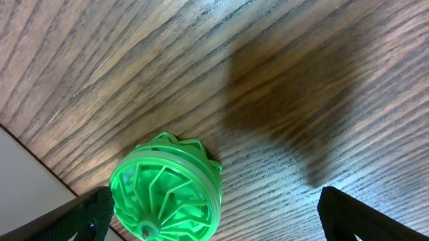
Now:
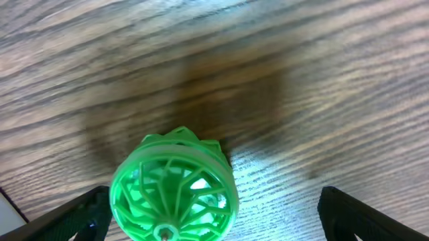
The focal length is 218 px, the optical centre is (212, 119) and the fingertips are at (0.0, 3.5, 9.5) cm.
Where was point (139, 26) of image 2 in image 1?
[166, 53]
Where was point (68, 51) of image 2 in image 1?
[117, 93]
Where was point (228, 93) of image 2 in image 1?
[264, 90]
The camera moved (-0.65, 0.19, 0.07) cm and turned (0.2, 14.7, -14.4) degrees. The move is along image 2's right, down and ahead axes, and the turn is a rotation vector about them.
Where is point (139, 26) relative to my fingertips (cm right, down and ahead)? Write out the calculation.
Same point in image 1: (166, 53)
Lens distortion: small
With the camera's turn undone = (166, 53) rotated by (-0.2, -14.7, 14.4) degrees = (124, 31)
Shift in x = 124 − 139 = -15 px
Pixels from centre = 124 − 212 = -88 px
Depth = (focal length × move right − pixels from centre × move ahead) / shift = (218 × (-0.65) − (-88) × 0.07) / (-15) = (-141.7 − (-6.16)) / (-15) = -135.54 / (-15) = 9.0 cm
Right of the camera = (x − centre x) × depth / focal length = (139 − 212) × 9.0 / 218 = -3.0 cm
Down from the camera = (y − centre y) × depth / focal length = (26 − 119) × 9.0 / 218 = -3.8 cm
From the fingertips = (right, down, depth) − fingertips = (-3.0, -3.8, 9.0) − (0.0, 3.5, 9.5) = (-3.0, -7.3, -0.5) cm
Between the fingers? no
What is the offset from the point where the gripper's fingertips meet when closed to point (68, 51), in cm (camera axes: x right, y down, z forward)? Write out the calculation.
Same point in image 1: (117, 93)
Lens distortion: small
With the camera's turn undone = (117, 93) rotated by (-0.2, -14.7, 14.4) degrees = (53, 55)
Shift in x = 53 − 68 = -15 px
Pixels from centre = 53 − 212 = -159 px
Depth = (focal length × move right − pixels from centre × move ahead) / shift = (218 × (-0.65) − (-159) × 0.07) / (-15) = (-141.7 − (-11.13)) / (-15) = -130.57 / (-15) = 8.7 cm
Right of the camera = (x − centre x) × depth / focal length = (68 − 212) × 8.7 / 218 = -5.7 cm
Down from the camera = (y − centre y) × depth / focal length = (51 − 119) × 8.7 / 218 = -2.7 cm
From the fingertips = (right, down, depth) − fingertips = (-5.7, -2.7, 8.7) − (0.0, 3.5, 9.5) = (-5.7, -6.2, -0.8) cm
Between the fingers? no
